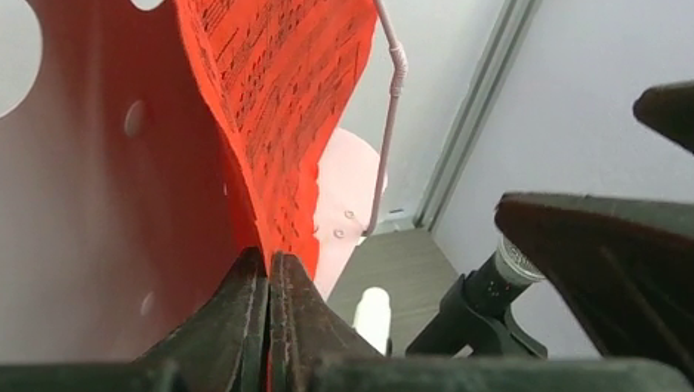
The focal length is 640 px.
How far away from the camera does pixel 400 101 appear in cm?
86.3

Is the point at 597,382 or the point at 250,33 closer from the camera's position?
the point at 597,382

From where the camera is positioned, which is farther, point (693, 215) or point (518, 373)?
point (693, 215)

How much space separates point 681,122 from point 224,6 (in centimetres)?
17.3

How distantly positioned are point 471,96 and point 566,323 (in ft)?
1.062

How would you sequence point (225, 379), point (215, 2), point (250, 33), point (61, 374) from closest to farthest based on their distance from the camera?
point (61, 374) < point (225, 379) < point (215, 2) < point (250, 33)

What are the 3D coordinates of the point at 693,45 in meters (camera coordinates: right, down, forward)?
(0.339, -0.150, 0.666)

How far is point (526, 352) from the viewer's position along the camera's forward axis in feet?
1.829

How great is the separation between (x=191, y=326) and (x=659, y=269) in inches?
4.59

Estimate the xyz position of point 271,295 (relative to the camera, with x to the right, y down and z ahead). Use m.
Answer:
(-0.014, 0.018, 0.114)

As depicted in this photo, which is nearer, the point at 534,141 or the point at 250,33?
the point at 250,33

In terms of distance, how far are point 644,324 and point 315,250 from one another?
12.7 centimetres

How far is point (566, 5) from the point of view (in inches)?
30.92

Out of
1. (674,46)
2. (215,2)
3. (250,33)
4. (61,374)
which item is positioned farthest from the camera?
(674,46)

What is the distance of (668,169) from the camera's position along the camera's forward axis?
70.5 centimetres

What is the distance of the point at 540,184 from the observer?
0.853 m

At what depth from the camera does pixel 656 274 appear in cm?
16.1

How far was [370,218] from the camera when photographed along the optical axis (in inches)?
11.42

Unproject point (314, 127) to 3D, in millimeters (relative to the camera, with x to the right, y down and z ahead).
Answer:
(-13, -26, 241)

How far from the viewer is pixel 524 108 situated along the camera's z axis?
2.823 ft

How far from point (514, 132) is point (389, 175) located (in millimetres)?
186

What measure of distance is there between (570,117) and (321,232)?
0.606m

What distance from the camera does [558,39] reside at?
80.2 cm
